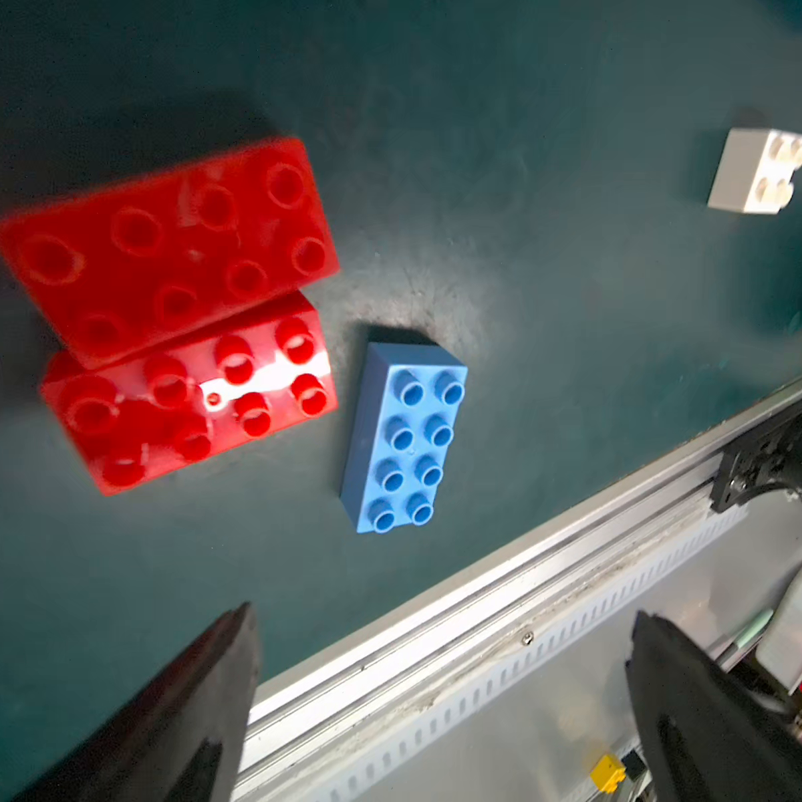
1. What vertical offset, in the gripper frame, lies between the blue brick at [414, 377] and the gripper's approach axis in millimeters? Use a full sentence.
In the tool frame, the blue brick at [414, 377]'s up/down displacement from the approach line is 26 mm up.
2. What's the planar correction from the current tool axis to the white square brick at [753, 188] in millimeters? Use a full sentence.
To aim the arm at the white square brick at [753, 188], jog it 140 mm right and 73 mm up.
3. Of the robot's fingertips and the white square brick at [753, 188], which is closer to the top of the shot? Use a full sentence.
The white square brick at [753, 188] is closer to the top edge than the robot's fingertips.
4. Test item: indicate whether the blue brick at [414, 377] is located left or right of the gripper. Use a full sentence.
To grasp the blue brick at [414, 377], the jaws have to slide left.
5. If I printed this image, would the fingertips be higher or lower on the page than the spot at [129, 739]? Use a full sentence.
In the image, the fingertips appear higher than the spot at [129, 739].
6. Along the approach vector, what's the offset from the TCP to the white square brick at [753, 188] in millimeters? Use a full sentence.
The approach-axis offset between the TCP and the white square brick at [753, 188] is 159 mm.
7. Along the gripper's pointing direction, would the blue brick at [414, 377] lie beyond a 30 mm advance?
yes
